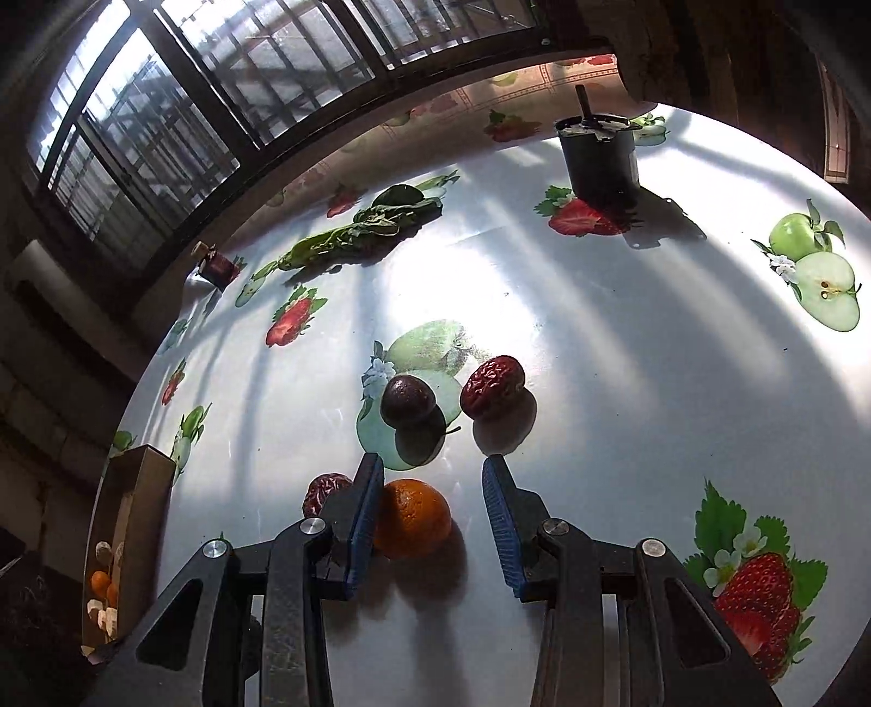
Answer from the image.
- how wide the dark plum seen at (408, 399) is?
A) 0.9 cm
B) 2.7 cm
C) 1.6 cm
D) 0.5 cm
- B) 2.7 cm
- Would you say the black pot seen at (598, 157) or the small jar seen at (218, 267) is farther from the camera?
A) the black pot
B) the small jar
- B) the small jar
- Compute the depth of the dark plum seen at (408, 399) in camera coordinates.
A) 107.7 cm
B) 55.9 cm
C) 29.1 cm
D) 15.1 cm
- D) 15.1 cm
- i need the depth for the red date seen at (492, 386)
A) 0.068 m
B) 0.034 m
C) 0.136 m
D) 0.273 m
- C) 0.136 m
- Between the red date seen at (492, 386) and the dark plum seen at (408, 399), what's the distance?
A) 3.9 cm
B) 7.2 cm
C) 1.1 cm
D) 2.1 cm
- A) 3.9 cm
